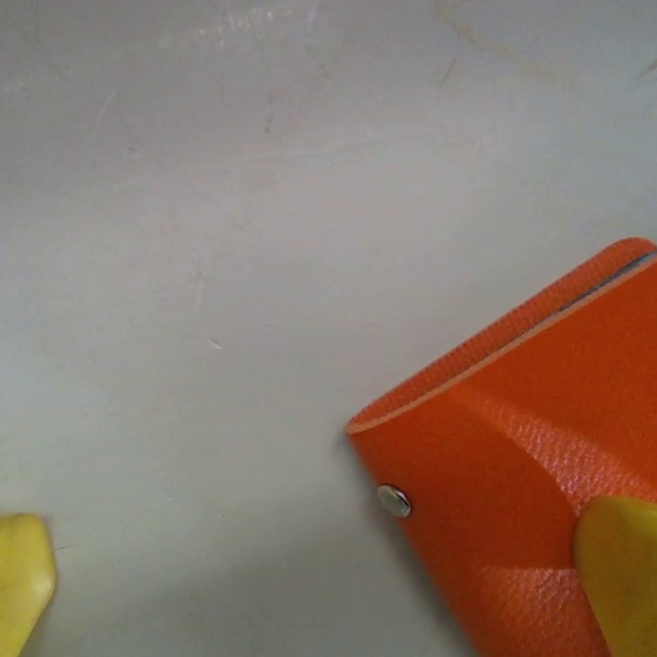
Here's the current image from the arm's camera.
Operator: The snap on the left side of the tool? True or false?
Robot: false
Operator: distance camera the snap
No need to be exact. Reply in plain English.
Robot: Roughly 9 centimeters from the viewpoint.
